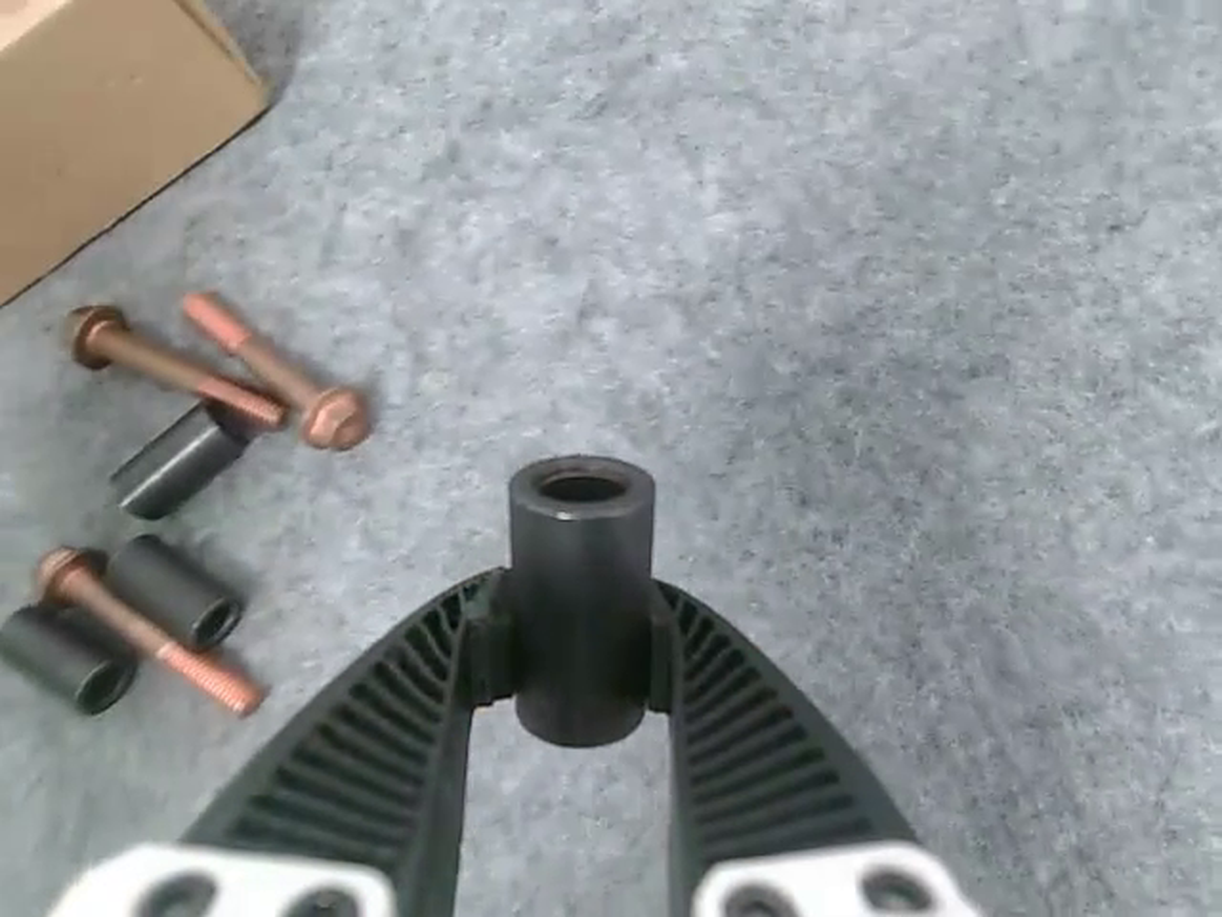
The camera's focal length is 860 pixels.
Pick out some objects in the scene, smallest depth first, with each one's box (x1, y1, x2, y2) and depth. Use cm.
- copper bolt: [183, 292, 370, 451]; 24.1 cm
- copper bolt: [36, 548, 263, 716]; 24.4 cm
- brown cardboard box: [0, 0, 265, 304]; 24.6 cm
- copper bolt: [65, 306, 286, 430]; 26.1 cm

